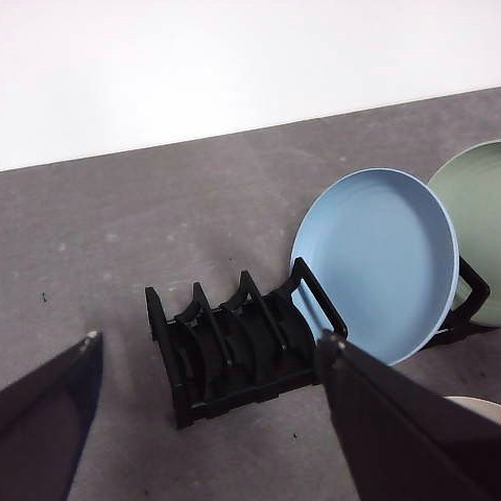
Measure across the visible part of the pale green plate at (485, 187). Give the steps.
Actual span ≈ 20.1 cm
Edge pixels: (483, 143), (483, 324)
Apparent span = 324 − 143 = 181 px
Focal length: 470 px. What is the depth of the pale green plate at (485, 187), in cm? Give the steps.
Depth = focal length × actual span / apparent span = 470 × 20.1 / 181 = 52.2 cm
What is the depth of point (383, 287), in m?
0.48
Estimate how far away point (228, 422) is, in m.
0.47
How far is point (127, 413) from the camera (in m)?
0.47
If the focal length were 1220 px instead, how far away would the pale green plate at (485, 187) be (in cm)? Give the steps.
Depth = focal length × actual span / apparent span = 1220 × 20.1 / 181 = 135.5 cm
